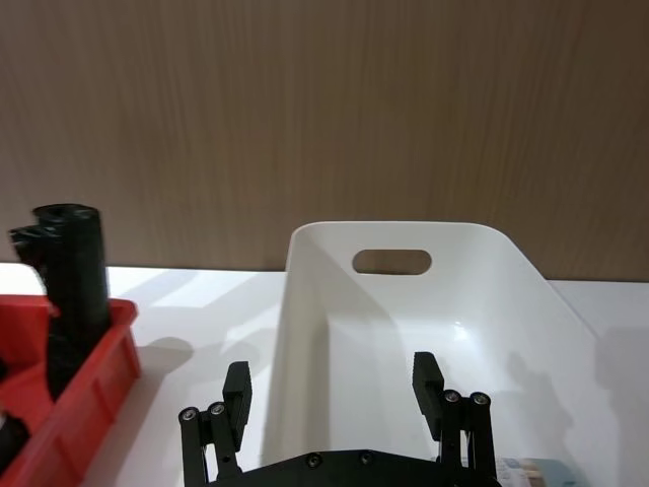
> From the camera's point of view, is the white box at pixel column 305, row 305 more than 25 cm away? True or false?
True.
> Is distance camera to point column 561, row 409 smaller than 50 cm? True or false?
True.
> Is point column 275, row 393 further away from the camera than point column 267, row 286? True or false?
False.
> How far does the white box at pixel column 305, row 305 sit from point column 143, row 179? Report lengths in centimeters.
Approx. 24.9 cm.
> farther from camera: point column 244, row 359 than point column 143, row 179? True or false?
False.
